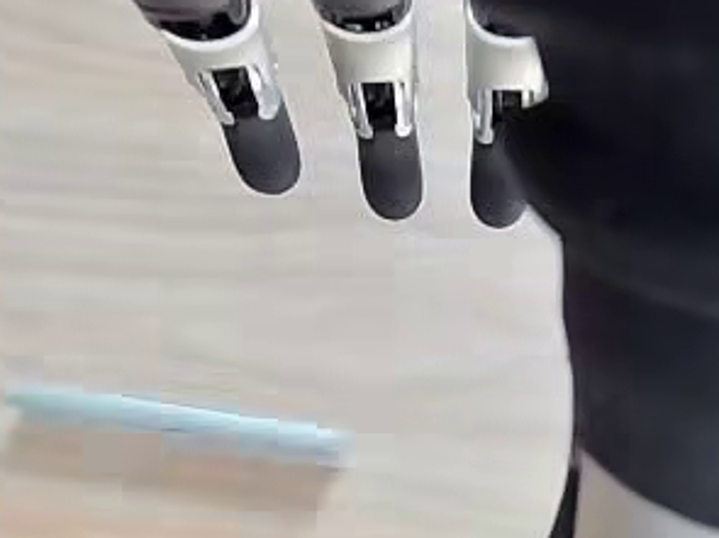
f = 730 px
distance camera the spot at [690, 395]
I need it in millimetres. Roughly is fine. Don't use digits.
=> Fifty-eight millimetres
distance camera the spot at [666, 463]
I need it in millimetres. Roughly is fine. Don't use digits.
=> Sixty-three millimetres
distance camera the spot at [522, 88]
I need it in millimetres. Roughly is fine. Don't use digits.
=> One hundred forty-nine millimetres
distance camera the spot at [581, 366]
I need it in millimetres. Roughly is fine. Don't use digits.
=> Sixty-seven millimetres
distance camera the spot at [549, 76]
I need it in millimetres. Roughly is fine. Don't use digits.
=> Fifty-seven millimetres
distance camera the spot at [703, 417]
I need it in millimetres. Roughly is fine. Don't use digits.
=> Fifty-eight millimetres
